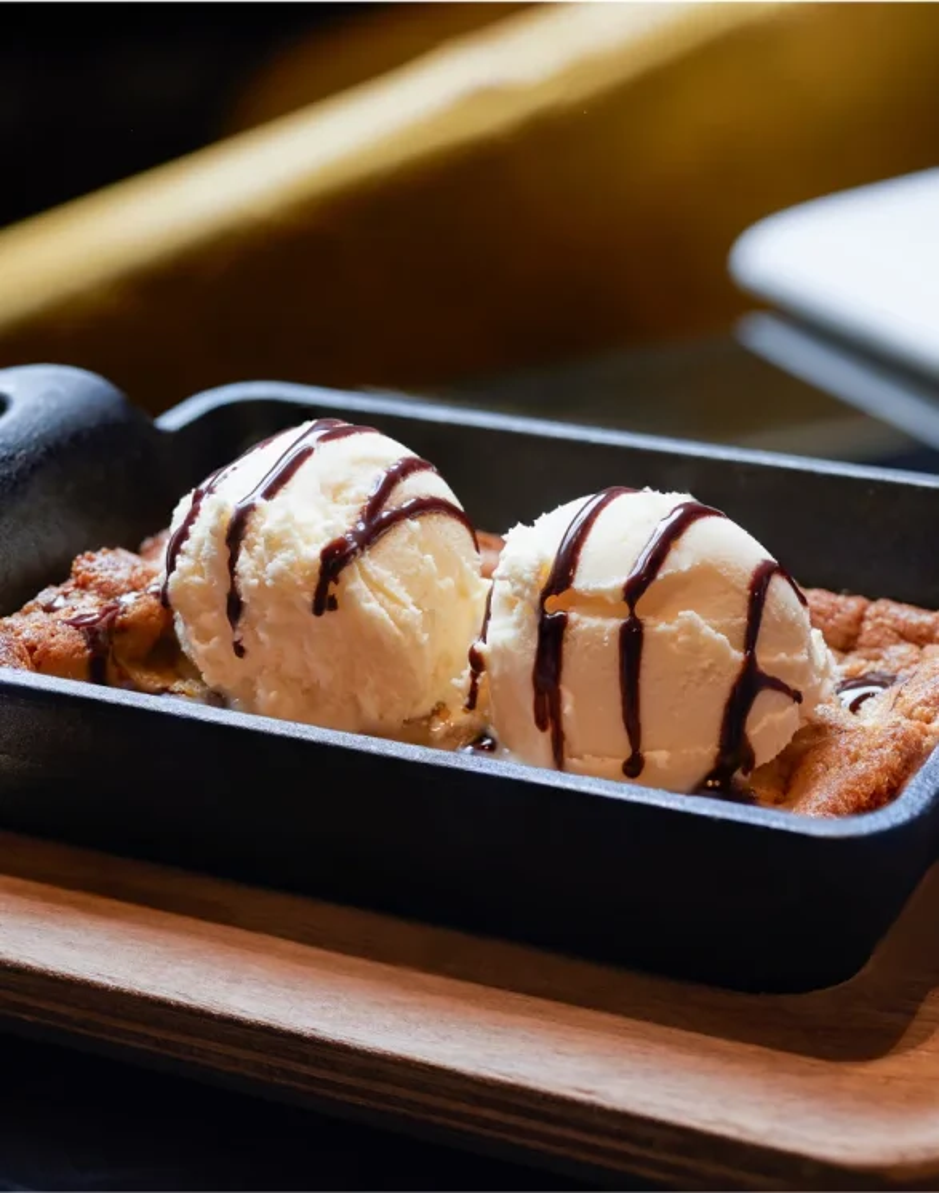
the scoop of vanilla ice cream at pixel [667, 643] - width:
5.6 cm.
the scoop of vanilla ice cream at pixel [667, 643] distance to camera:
34.9 cm.
